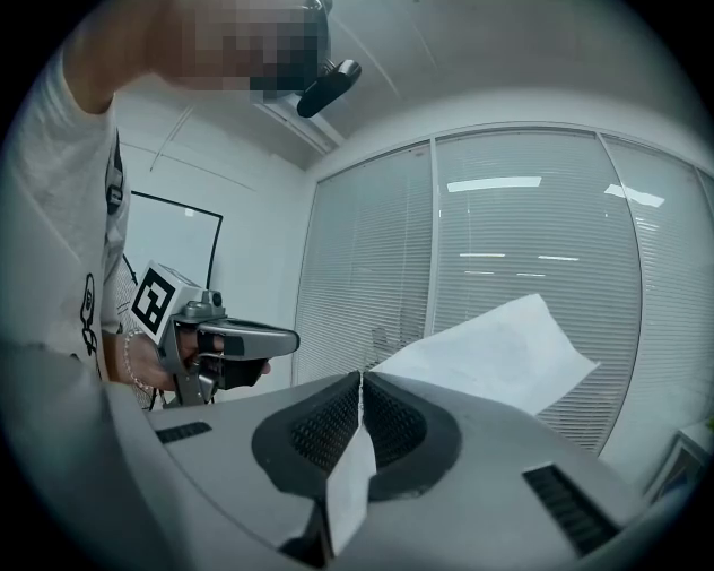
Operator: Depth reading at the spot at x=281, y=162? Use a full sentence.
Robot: In camera coordinates, the spot at x=281, y=162 has a depth of 1.49 m.
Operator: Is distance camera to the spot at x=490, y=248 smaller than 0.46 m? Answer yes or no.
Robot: no
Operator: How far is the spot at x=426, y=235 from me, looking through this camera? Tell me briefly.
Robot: The scene depth at the spot at x=426, y=235 is 0.94 m.
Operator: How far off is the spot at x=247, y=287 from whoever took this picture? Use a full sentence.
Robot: The camera's distance to the spot at x=247, y=287 comes out to 1.35 m.
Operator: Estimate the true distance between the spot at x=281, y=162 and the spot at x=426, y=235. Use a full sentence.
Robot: The spot at x=281, y=162 and the spot at x=426, y=235 are 1.67 m apart.
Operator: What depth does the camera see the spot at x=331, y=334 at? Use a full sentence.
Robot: From where the picture was taken, the spot at x=331, y=334 is about 1.26 m away.
